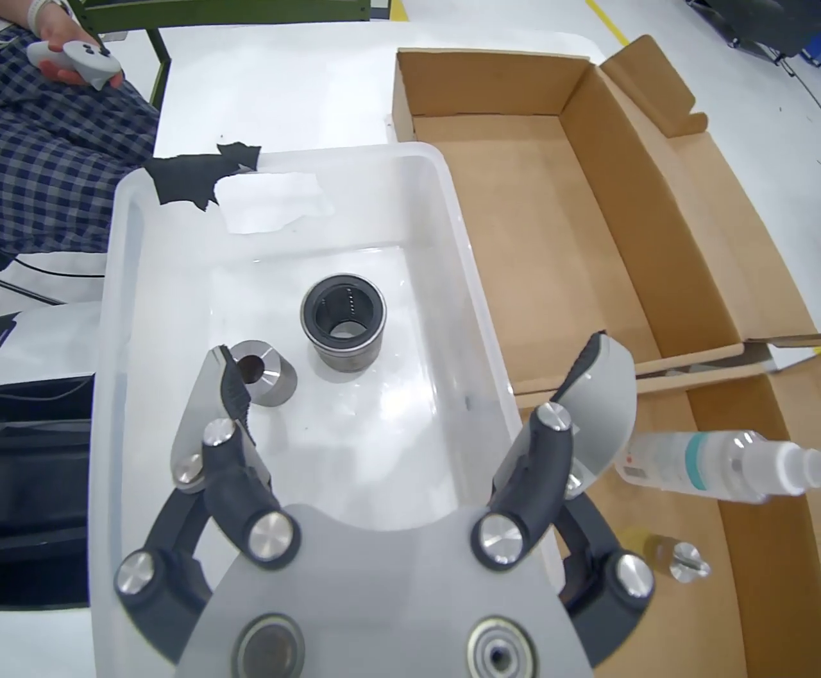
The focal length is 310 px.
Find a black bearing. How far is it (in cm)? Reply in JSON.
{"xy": [346, 318], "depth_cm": 23.1}
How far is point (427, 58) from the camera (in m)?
0.282
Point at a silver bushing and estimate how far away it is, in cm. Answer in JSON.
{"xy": [264, 381], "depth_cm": 18.5}
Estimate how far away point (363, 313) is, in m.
0.215
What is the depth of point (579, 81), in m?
0.319
